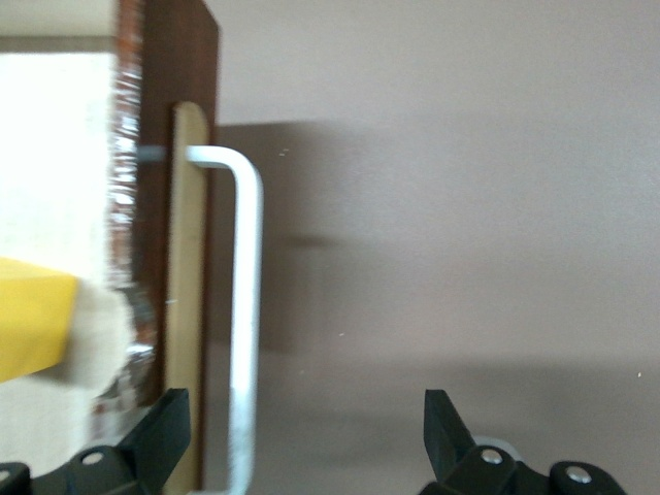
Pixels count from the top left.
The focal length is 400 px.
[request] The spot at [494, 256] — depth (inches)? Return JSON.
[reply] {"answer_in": 11.6}
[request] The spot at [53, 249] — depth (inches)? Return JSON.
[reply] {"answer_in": 8.6}
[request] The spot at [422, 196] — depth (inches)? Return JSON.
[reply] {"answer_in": 11.9}
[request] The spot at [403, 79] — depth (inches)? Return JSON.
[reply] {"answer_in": 12.2}
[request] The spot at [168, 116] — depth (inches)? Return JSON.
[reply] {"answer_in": 6.8}
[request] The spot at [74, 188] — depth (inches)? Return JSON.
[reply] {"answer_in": 8.6}
